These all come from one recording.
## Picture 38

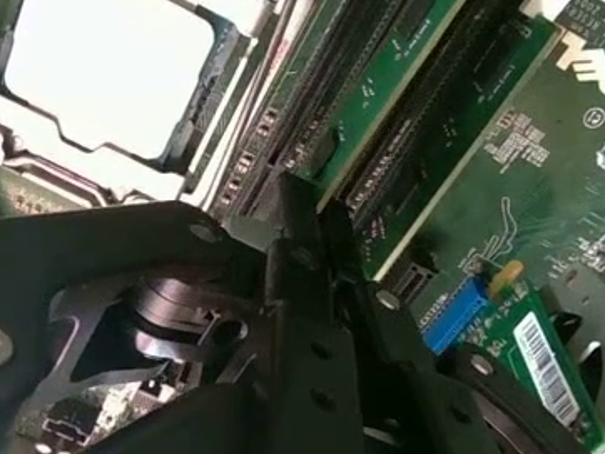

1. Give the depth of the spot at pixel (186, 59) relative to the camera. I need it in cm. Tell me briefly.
Around 15.6 centimeters.
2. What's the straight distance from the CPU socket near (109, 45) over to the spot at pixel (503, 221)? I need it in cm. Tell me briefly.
roughly 11.0 centimeters
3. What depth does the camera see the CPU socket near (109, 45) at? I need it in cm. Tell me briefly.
Estimated at 15.4 centimeters.
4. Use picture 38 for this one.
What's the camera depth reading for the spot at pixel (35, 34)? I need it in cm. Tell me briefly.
Its depth is about 15.4 centimeters.
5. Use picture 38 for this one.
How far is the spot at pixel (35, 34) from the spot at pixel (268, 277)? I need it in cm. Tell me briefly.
Best guess: 8.7 centimeters.
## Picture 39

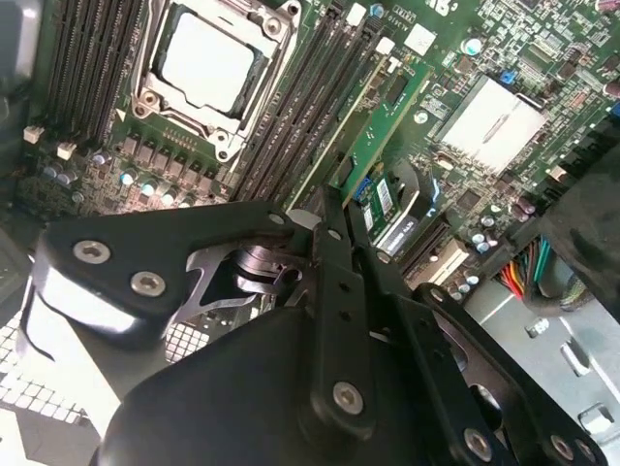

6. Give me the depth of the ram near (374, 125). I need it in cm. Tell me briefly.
The ram near (374, 125) sits about 17.0 centimeters away.
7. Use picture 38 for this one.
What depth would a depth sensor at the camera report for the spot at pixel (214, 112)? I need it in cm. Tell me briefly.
16.4 centimeters from the camera.
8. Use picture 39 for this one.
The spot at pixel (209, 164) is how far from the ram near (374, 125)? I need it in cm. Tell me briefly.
My estimate is 12.4 centimeters.
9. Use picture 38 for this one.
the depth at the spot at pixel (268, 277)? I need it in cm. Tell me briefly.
Estimated at 11.7 centimeters.
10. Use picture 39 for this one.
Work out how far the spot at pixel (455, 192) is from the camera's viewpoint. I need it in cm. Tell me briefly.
It's roughly 25.2 centimeters from the lens.
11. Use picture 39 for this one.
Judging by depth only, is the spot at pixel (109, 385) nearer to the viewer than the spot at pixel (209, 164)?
Yep
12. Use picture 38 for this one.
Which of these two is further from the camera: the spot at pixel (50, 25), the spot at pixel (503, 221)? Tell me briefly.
Probably the spot at pixel (503, 221).
